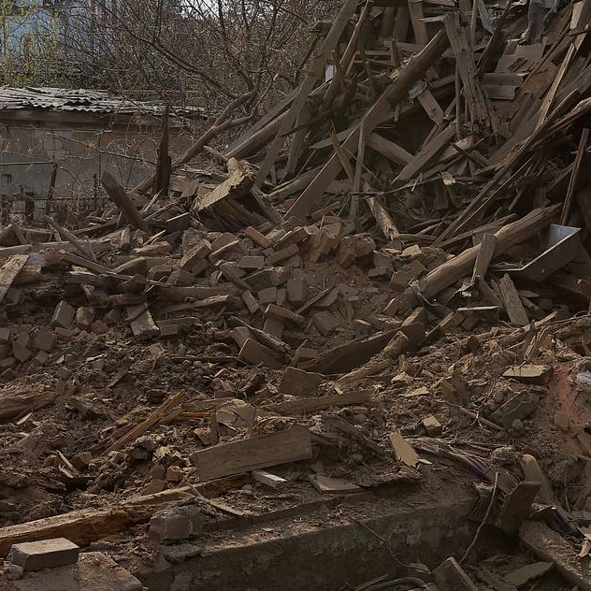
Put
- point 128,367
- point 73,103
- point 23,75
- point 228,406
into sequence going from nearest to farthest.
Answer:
point 228,406 → point 128,367 → point 73,103 → point 23,75

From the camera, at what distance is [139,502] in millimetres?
5534

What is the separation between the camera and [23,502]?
5853mm

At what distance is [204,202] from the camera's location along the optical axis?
11200 mm

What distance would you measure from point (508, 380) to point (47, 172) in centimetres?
1685

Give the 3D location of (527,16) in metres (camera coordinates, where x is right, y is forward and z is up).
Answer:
(2.35, 11.44, 2.83)

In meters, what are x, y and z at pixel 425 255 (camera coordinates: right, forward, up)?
(1.11, 9.72, 0.34)

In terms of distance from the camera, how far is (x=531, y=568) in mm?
5714

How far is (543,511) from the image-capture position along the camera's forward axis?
237 inches

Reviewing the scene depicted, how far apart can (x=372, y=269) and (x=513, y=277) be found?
4.49 feet

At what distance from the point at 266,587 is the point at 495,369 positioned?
269 cm

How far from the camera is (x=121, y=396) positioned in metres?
8.07

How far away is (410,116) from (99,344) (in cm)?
455

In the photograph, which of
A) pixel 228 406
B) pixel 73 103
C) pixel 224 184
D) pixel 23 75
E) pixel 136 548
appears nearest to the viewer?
pixel 136 548

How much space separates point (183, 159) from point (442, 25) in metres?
3.60

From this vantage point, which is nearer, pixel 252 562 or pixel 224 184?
pixel 252 562

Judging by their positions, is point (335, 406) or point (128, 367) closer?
point (335, 406)

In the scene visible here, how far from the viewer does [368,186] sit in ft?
37.3

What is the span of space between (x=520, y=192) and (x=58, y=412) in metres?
4.54

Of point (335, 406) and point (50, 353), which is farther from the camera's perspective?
point (50, 353)

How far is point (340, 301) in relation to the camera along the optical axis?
9.54 m

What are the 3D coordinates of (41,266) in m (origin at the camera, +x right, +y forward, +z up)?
(-2.15, 10.07, 0.26)

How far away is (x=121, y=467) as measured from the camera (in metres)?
6.13
